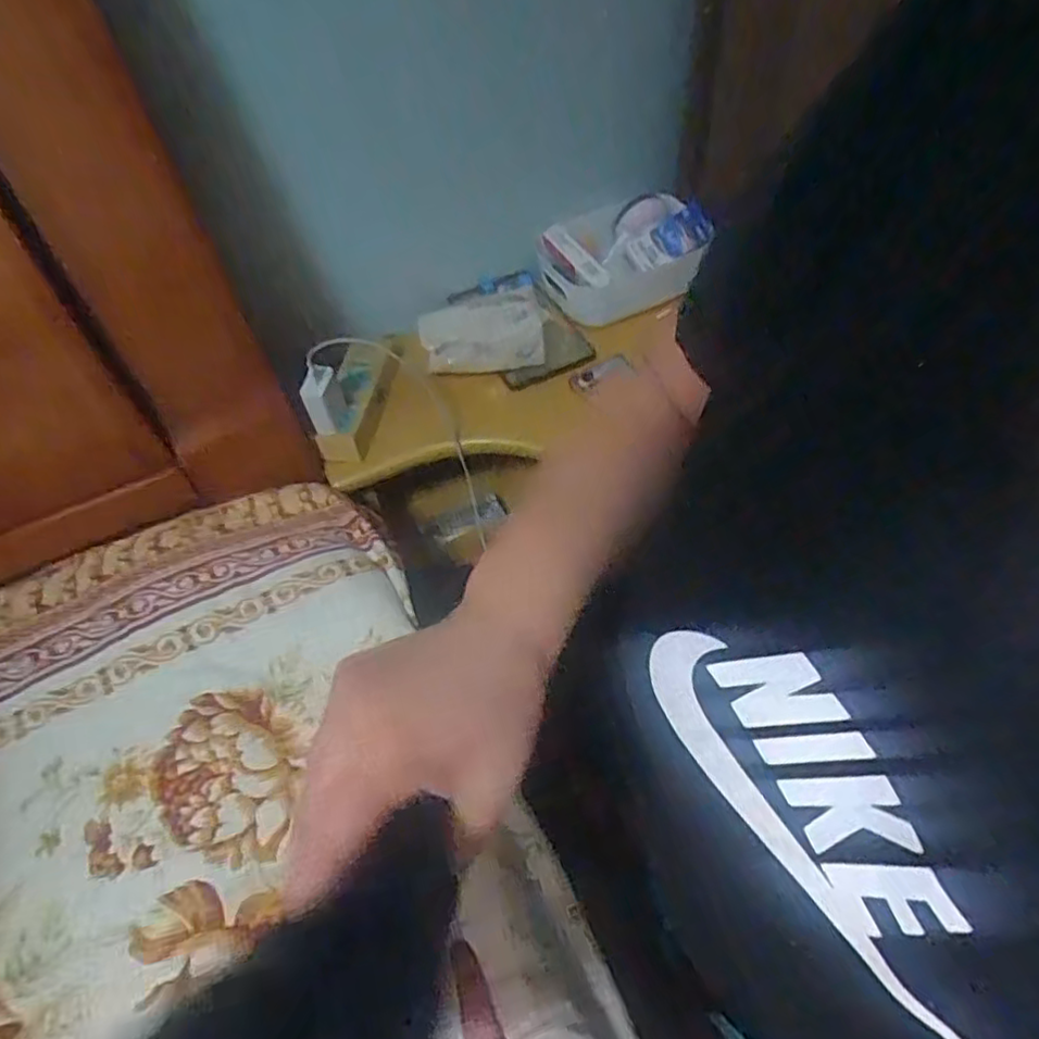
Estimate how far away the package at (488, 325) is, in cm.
80.0
